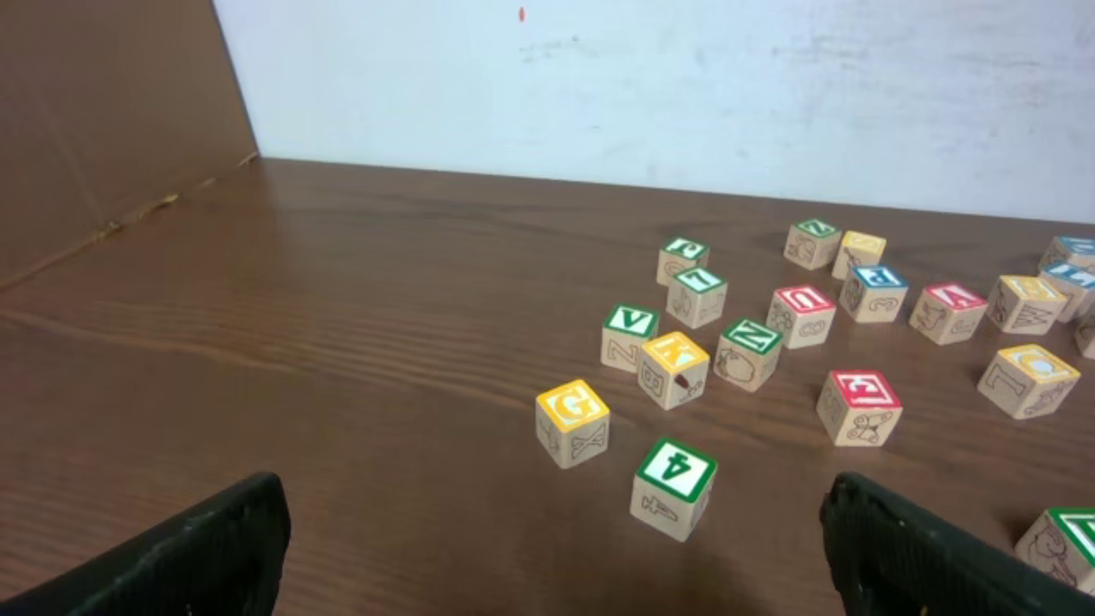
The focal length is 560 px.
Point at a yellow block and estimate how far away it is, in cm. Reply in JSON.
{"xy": [572, 402], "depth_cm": 29.6}
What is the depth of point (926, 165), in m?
0.54
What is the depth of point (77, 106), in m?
0.49
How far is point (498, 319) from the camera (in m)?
0.41
